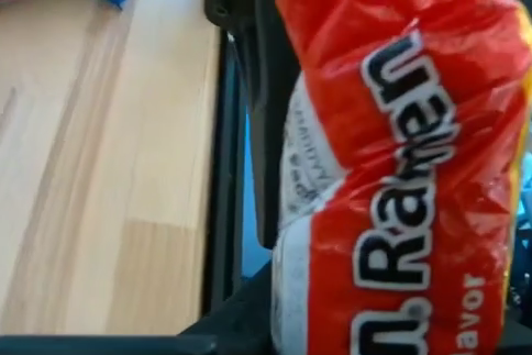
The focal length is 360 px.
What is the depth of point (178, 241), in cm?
23.1
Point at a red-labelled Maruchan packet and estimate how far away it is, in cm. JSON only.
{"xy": [407, 130], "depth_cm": 5.4}
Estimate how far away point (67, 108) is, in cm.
22.3
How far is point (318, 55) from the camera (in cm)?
5.8
